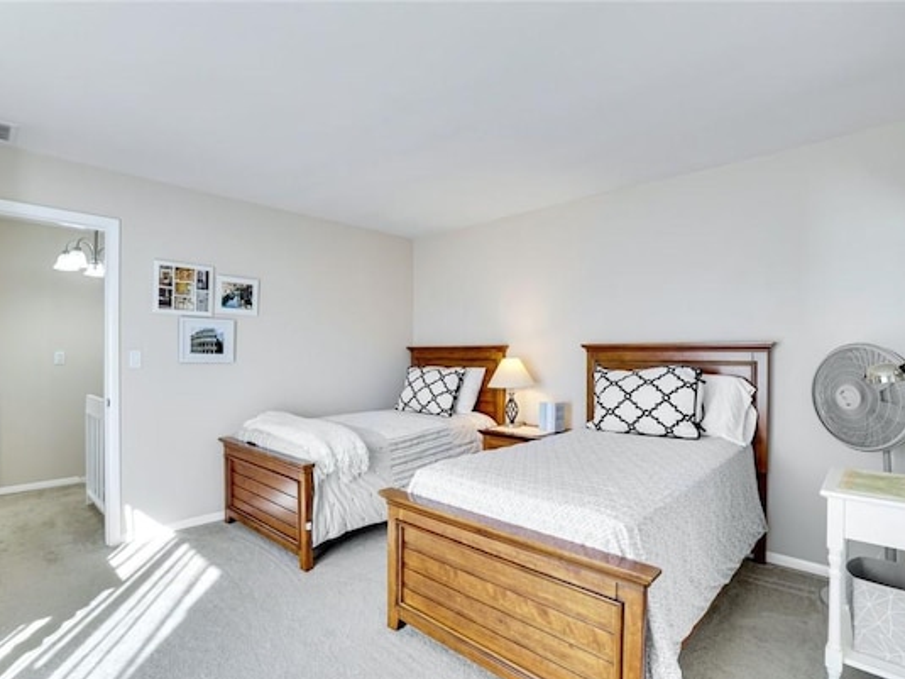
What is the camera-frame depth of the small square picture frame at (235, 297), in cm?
358.6
